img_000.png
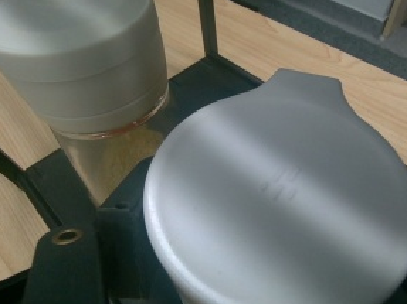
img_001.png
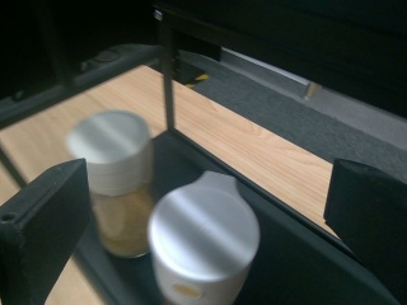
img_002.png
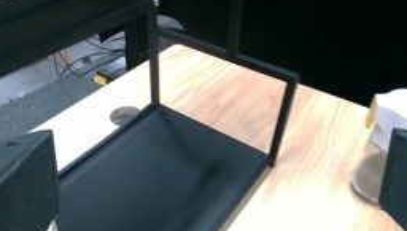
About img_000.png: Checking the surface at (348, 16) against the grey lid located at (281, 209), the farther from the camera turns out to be the surface at (348, 16).
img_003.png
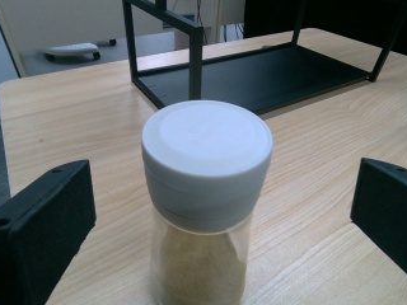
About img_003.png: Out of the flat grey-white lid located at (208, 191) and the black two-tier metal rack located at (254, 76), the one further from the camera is the black two-tier metal rack.
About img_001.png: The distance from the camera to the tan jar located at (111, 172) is 7.9 inches.
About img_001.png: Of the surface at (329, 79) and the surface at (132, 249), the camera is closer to the surface at (329, 79).
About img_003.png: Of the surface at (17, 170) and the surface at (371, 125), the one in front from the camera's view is the surface at (17, 170).
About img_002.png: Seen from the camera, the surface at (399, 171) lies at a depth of 3.7 inches.
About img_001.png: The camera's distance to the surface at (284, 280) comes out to 10.7 inches.
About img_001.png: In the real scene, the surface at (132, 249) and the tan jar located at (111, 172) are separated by 4.3 inches, point to point.
